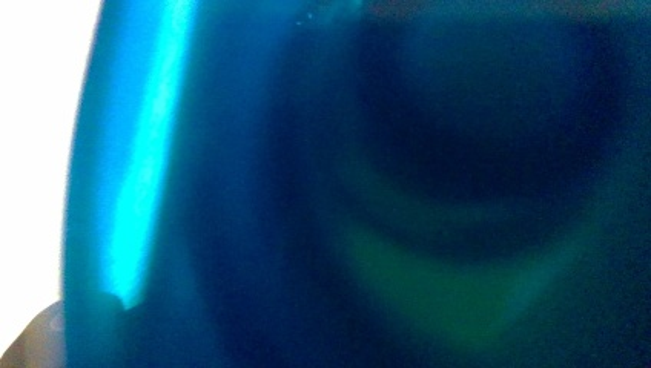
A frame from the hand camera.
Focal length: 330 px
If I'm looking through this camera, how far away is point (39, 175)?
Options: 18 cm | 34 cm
18 cm
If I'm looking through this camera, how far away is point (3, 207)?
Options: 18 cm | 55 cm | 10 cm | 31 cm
18 cm
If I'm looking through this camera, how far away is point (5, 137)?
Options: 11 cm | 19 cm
19 cm
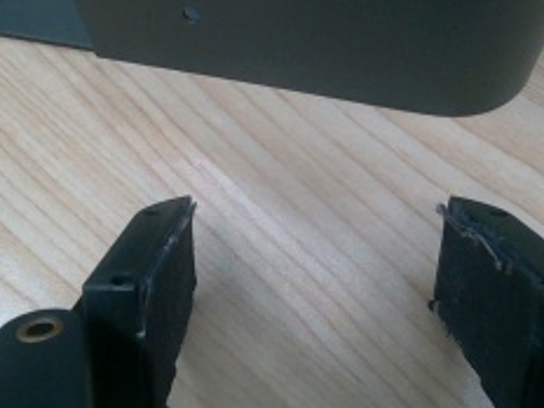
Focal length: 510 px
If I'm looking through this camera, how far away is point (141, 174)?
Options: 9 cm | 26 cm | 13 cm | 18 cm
13 cm
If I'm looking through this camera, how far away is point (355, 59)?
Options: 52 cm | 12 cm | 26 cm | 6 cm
12 cm
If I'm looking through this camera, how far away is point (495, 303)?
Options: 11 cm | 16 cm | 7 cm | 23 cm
7 cm
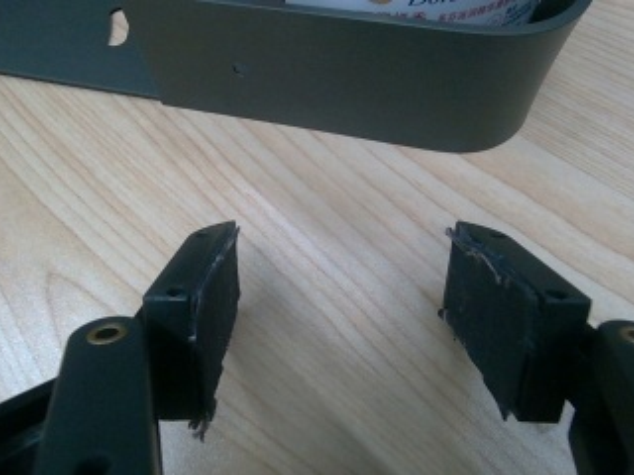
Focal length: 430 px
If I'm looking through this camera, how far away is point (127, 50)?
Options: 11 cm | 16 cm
16 cm
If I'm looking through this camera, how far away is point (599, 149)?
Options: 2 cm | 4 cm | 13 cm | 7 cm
13 cm
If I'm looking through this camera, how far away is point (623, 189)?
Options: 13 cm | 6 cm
13 cm
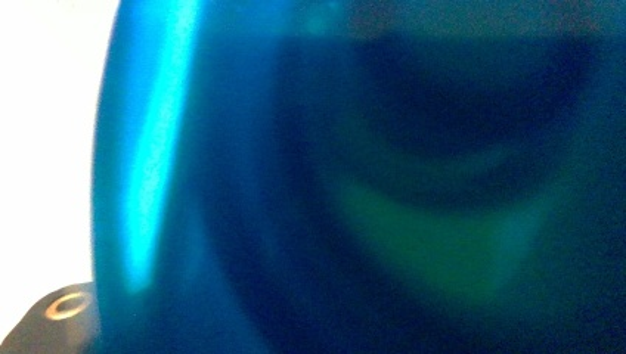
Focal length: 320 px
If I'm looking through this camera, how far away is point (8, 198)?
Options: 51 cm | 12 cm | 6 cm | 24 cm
24 cm
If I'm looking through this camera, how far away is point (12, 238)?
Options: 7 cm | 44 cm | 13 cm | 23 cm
23 cm
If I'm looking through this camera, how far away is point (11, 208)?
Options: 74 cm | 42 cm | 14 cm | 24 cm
24 cm
